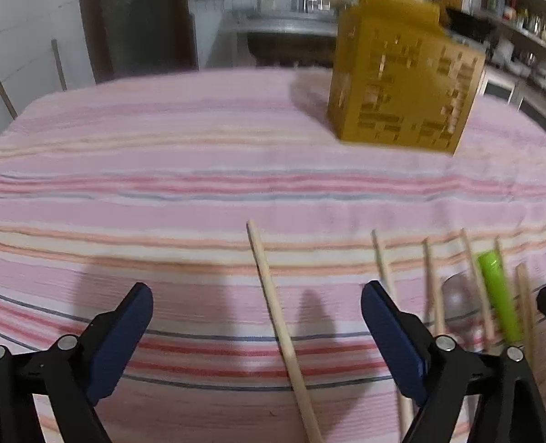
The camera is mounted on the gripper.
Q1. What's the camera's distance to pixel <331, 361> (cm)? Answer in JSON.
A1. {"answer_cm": 13.4}

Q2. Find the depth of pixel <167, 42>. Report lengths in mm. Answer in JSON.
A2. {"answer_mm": 1255}

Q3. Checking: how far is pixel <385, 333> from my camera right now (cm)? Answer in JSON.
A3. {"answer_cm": 9.1}

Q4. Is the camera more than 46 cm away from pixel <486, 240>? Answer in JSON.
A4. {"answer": false}

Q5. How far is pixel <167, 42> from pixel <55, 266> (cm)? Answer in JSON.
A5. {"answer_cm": 156.3}

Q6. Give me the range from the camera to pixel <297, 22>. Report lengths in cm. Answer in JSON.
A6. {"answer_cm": 82.8}

